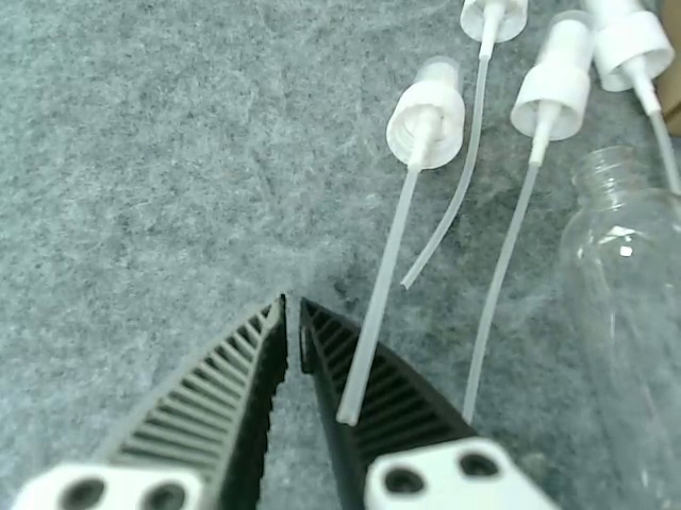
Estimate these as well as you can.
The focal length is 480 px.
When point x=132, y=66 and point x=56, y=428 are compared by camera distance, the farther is point x=132, y=66.
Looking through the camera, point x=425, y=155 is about 140mm away.
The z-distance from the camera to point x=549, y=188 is 155mm.
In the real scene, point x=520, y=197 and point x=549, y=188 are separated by 10mm, point to point.
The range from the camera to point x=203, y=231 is 152mm.
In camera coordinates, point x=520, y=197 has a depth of 154mm.
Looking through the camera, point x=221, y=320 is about 145mm away.
